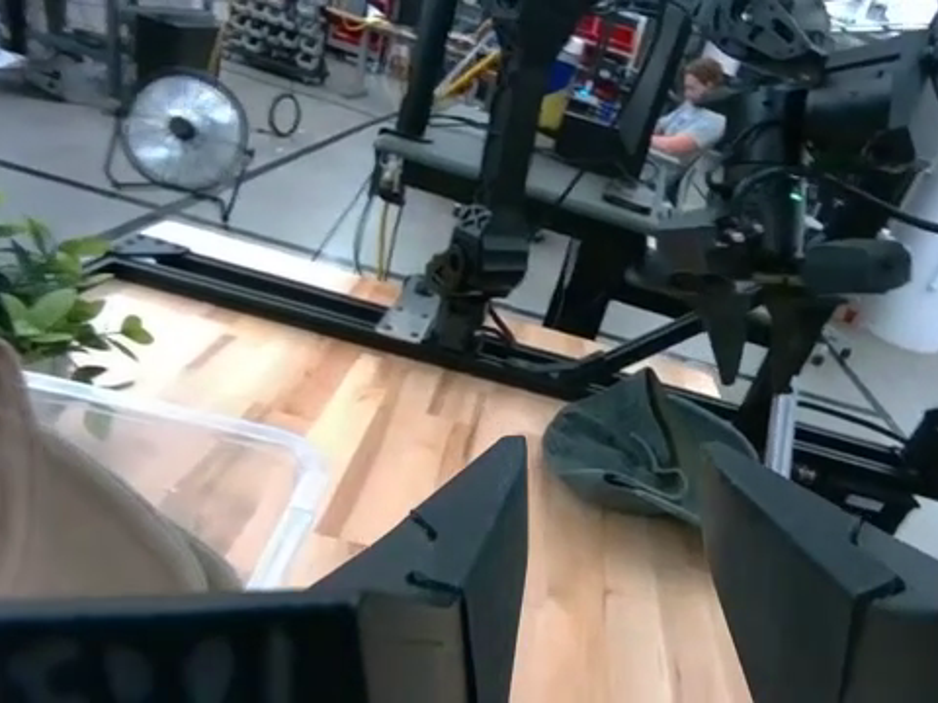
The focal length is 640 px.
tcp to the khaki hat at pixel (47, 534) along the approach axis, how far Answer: 13.5 cm.
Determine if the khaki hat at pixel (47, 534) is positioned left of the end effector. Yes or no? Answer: Yes.
